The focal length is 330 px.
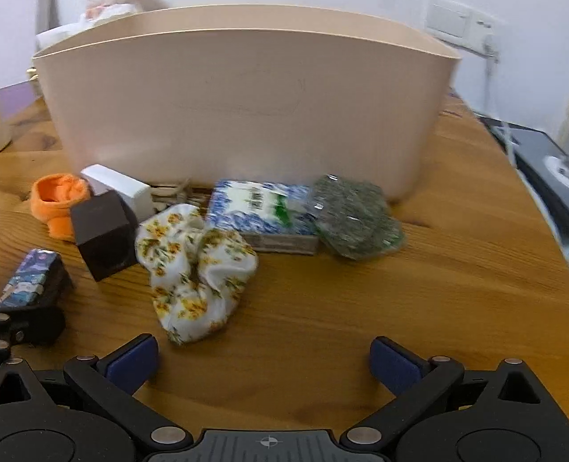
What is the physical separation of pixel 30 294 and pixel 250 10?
1.079ft

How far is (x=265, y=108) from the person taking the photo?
179 mm

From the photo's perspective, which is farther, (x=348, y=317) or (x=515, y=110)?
(x=515, y=110)

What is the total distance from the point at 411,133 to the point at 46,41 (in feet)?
1.974

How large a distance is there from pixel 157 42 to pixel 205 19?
0.662 feet

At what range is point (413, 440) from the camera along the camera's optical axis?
0.166ft

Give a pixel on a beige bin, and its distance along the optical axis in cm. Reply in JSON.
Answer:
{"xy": [244, 102], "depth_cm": 17.6}

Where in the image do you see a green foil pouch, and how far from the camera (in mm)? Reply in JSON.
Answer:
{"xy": [355, 217], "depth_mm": 183}

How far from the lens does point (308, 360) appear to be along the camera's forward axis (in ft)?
0.481

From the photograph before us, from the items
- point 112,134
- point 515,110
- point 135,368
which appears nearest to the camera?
point 135,368

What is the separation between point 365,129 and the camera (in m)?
0.189

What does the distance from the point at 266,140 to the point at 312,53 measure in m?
0.061

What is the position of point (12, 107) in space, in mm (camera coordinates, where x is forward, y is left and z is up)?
(428, 497, 248)

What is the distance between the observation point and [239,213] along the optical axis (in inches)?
7.36

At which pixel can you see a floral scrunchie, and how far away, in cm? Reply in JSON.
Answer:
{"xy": [195, 270], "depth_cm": 15.5}

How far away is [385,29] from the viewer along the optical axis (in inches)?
11.27

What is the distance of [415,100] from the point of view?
173 millimetres

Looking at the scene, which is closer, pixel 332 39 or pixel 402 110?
pixel 332 39

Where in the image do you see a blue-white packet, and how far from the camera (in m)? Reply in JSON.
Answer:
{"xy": [262, 213], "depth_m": 0.188}

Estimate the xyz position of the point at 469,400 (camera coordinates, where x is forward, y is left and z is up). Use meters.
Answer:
(0.076, -0.054, -0.047)

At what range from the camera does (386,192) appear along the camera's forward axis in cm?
22.8
